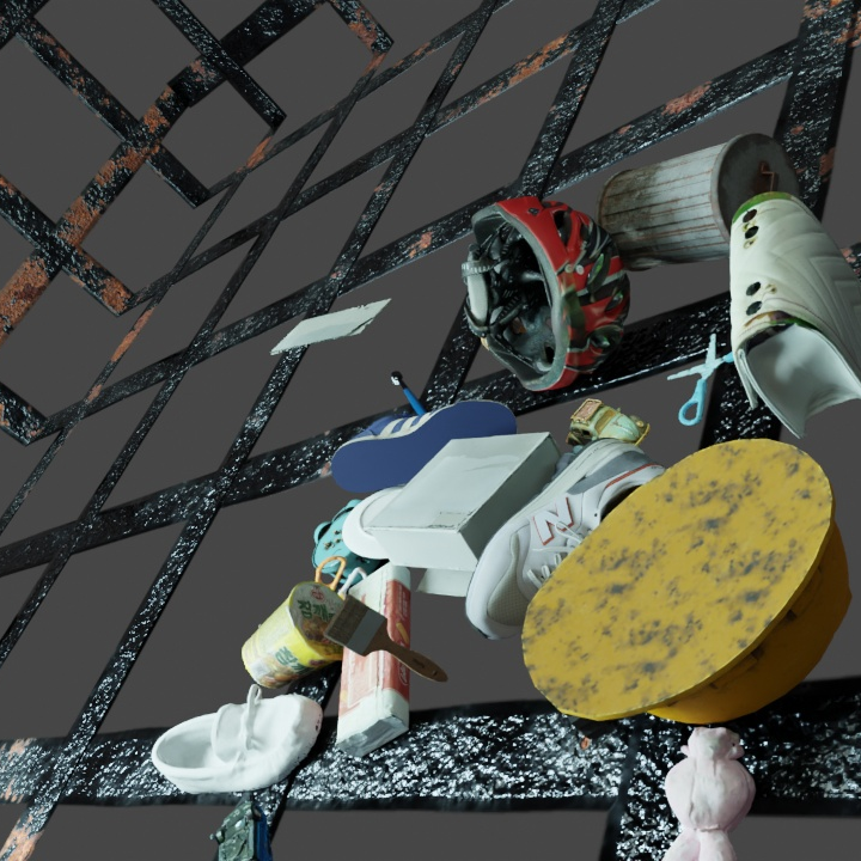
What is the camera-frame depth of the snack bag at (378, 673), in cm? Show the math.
Edges: (387, 564), (369, 753)
Actual span parallel to the image plane: about 20.1 cm
Span in pixels = sqrt((387 - 369)^2 + (753 - 564)^2) = 190 px
Focal length: about 1100 px
Distance from the camera = focal length * actual span / span in pixels = 1100 * 20.1 / 190 = 116.4 cm
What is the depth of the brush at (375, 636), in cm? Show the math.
Edges: (332, 618), (447, 679)
Actual span parallel to the image plane: about 12.5 cm
Span in pixels = sqrt((447 - 332)^2 + (679 - 618)^2) = 130 px
Distance from the camera = focal length * actual span / span in pixels = 1100 * 12.5 / 130 = 105.8 cm
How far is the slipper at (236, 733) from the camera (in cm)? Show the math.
Edges: (169, 781), (319, 705)
Actual span parallel to the image plane: about 18.6 cm
Span in pixels = sqrt((319 - 169)^2 + (781 - 705)^2) = 168 px
Distance from the camera = focal length * actual span / span in pixels = 1100 * 18.6 / 168 = 121.8 cm
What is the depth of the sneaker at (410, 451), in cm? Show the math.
Edges: (335, 483), (505, 405)
Actual span parallel to the image plane: about 23.1 cm
Span in pixels = sqrt((505 - 335)^2 + (483 - 405)^2) = 187 px
Distance from the camera = focal length * actual span / span in pixels = 1100 * 23.1 / 187 = 135.9 cm
